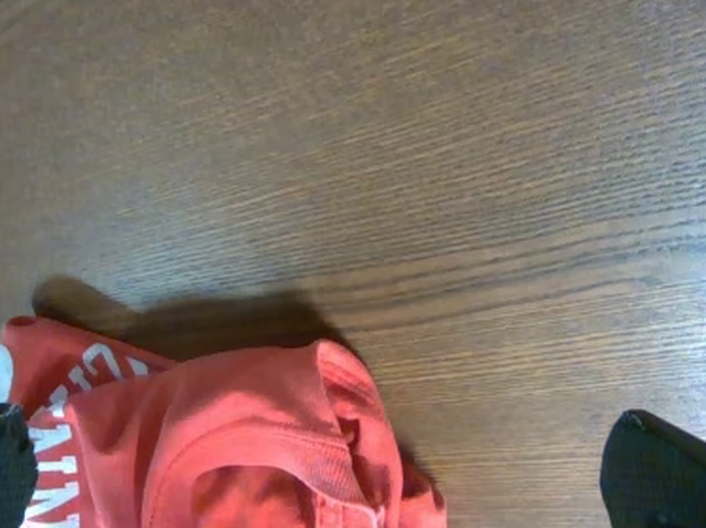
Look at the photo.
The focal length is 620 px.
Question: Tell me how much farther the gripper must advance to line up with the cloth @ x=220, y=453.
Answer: 0.111 m

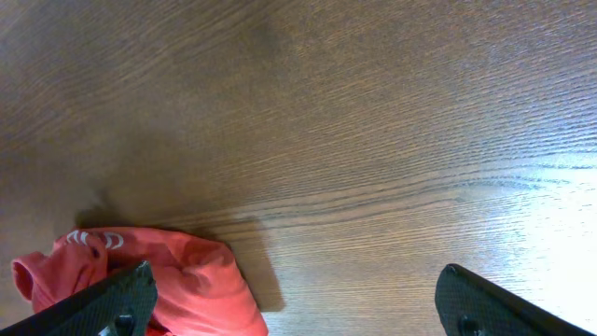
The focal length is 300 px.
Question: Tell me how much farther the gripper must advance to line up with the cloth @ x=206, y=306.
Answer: 0.128 m

